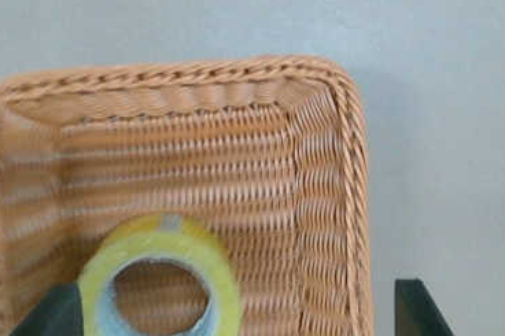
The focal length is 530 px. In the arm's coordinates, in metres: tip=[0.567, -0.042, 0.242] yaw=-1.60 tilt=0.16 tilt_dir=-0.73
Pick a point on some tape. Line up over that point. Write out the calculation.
Tape: at (161, 308)
Going straight down, the gripper lands at: (224, 178)
Gap right in the image ≈ -0.048 m
Gap up in the image ≈ -0.094 m
Image right, in the arm's axes = (cos(yaw), sin(yaw)) = (cos(-1.60), sin(-1.60)) = (-0.029, -1.000)
Image up, in the arm's axes = (-sin(yaw), cos(yaw)) = (1.000, -0.029)
Move = gap right × image right + gap up × image up = -0.048 × (-0.029, -1.000) + (-0.094) × (1.000, -0.029) = (-0.093, 0.051) m
New position = tip + move = (0.567, -0.042) + (-0.093, 0.051) = (0.474, 0.009) m
Distance to move = √((-0.093)² + 0.051²) = 0.106 m
Already lined up (within 0.02 m)? 0.106 ≥ 0.02, so no
